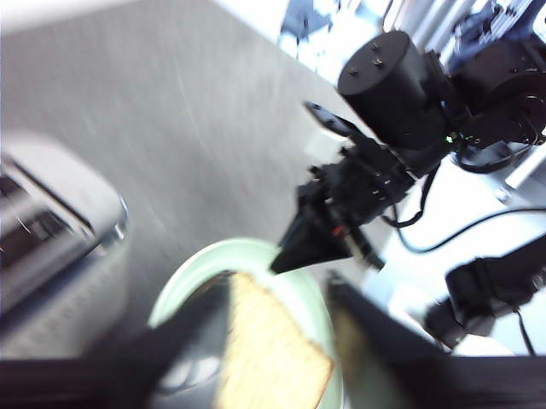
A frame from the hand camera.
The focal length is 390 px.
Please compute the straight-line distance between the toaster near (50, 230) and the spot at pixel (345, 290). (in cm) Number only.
29.1

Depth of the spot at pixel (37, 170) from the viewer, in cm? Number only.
34.3

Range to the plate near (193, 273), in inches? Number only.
10.8

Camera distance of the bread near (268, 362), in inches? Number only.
7.6

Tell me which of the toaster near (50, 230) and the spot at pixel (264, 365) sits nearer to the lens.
spot at pixel (264, 365)

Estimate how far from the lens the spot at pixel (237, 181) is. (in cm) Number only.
67.0

